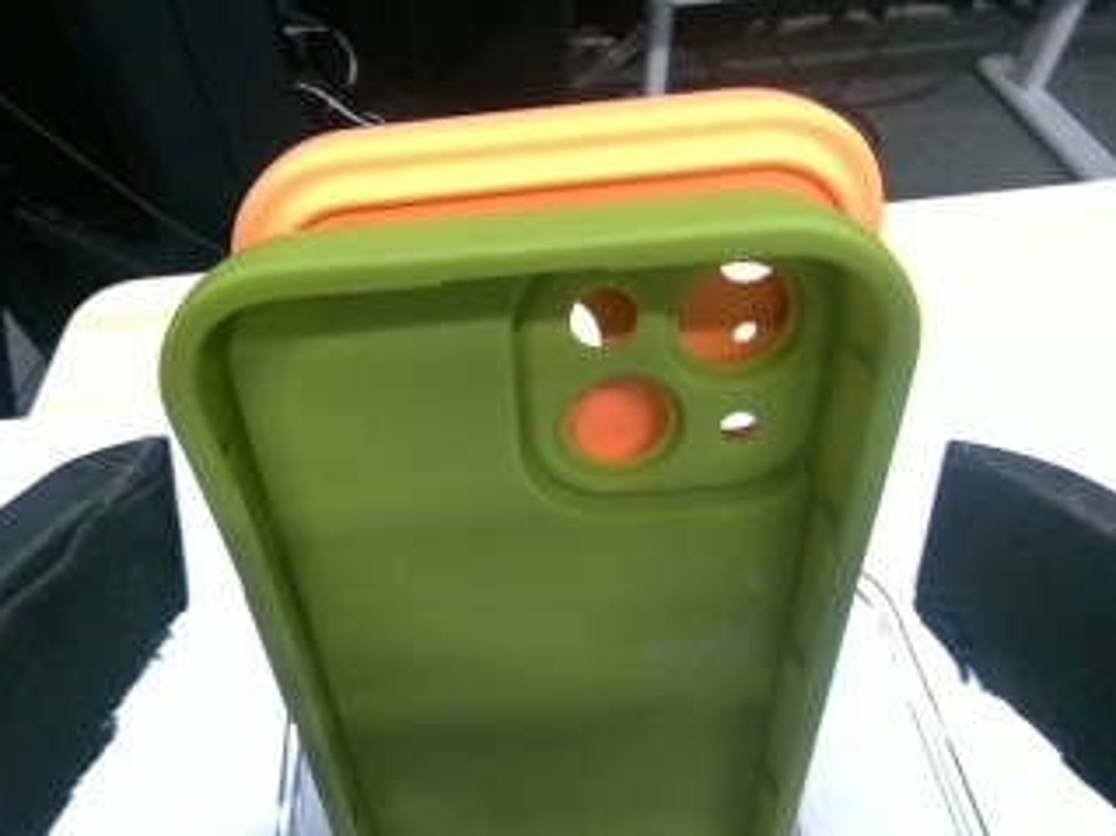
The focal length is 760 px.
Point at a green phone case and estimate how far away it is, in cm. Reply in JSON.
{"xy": [530, 575], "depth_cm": 10.3}
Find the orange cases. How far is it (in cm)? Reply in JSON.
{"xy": [564, 162], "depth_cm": 7.8}
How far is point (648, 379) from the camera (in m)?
0.089
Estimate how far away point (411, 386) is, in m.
0.087
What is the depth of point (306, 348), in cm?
8.4
